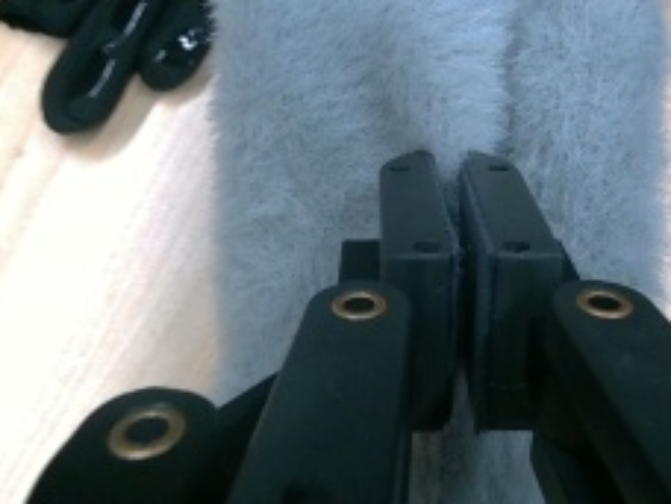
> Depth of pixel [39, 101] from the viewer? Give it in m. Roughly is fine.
I'd estimate 0.22 m.
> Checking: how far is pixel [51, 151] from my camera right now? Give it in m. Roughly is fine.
Pixel [51, 151] sits about 0.21 m away.
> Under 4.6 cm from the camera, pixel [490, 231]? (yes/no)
no
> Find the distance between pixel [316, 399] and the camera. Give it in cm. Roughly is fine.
Maybe 6 cm.
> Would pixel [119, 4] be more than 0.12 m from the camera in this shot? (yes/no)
yes
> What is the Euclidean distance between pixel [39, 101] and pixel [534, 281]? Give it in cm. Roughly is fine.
19 cm or so.
